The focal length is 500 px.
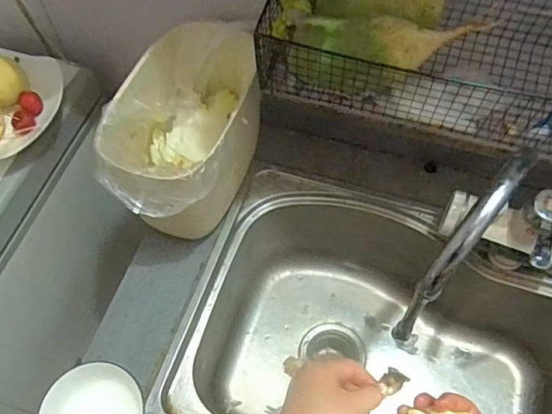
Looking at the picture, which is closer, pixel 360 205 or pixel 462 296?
pixel 360 205

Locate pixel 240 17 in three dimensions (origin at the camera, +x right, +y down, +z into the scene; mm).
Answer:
(-51, -257, 707)

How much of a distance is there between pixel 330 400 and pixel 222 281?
337 mm

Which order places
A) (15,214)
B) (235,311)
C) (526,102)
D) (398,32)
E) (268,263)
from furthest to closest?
(268,263), (235,311), (15,214), (526,102), (398,32)

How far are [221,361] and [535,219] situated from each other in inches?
19.45

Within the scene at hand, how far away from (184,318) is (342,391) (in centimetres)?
31.7

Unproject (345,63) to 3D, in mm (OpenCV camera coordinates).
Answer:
(70, -145, 534)

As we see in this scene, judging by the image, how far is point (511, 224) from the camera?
0.646 metres

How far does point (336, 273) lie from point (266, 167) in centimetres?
25.1

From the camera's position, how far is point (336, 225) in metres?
0.933

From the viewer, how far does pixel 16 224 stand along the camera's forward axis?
720 mm

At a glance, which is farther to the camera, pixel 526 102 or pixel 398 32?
pixel 526 102

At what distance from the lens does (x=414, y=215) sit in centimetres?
75.9

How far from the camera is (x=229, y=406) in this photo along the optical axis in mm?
769

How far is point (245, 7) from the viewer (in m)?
0.714

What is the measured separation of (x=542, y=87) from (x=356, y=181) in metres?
0.282

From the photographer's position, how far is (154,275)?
0.715 meters

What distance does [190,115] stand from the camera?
75.5cm

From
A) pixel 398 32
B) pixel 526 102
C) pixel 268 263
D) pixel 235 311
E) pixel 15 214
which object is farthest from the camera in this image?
pixel 268 263

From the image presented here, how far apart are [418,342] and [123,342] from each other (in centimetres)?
49.1

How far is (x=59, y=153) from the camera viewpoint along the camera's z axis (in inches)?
30.86

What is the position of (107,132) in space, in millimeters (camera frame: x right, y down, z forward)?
(-203, -88, 595)

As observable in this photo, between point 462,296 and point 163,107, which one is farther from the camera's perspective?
point 462,296
